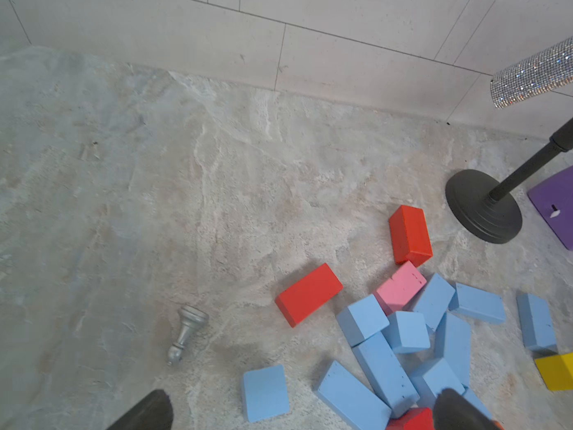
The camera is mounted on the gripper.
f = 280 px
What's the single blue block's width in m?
0.029
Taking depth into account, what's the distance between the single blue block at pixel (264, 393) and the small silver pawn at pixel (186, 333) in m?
0.072
